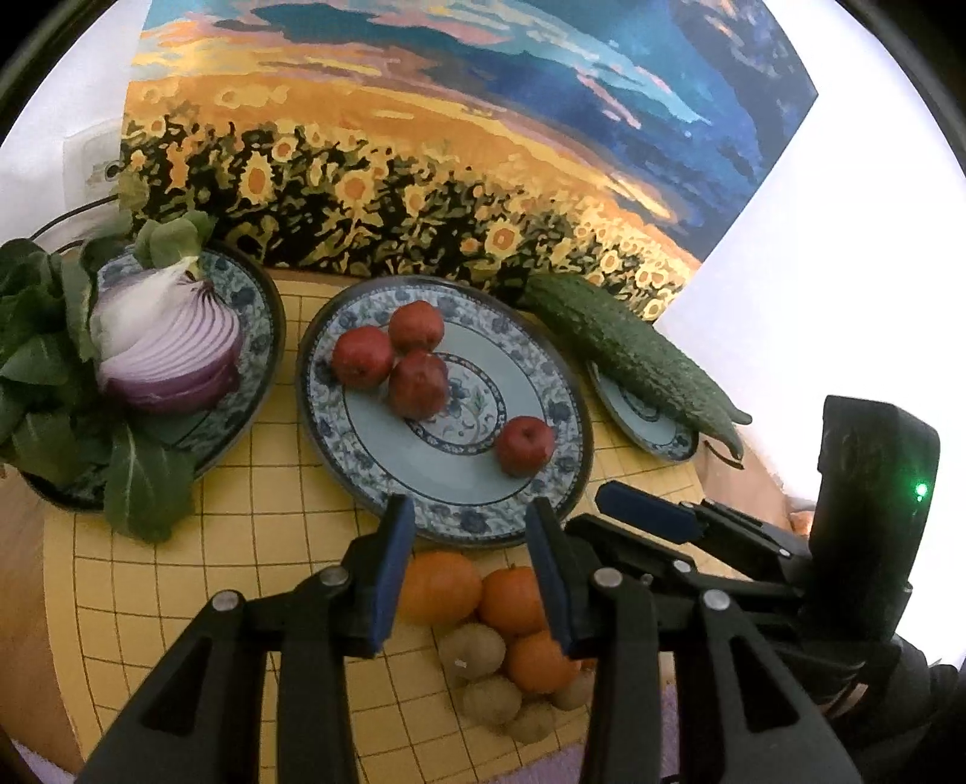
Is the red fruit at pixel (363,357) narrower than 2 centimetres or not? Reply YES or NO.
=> NO
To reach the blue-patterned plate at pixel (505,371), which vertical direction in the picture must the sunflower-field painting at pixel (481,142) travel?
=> Down
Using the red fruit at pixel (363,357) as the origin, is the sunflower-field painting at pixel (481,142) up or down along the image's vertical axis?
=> Up
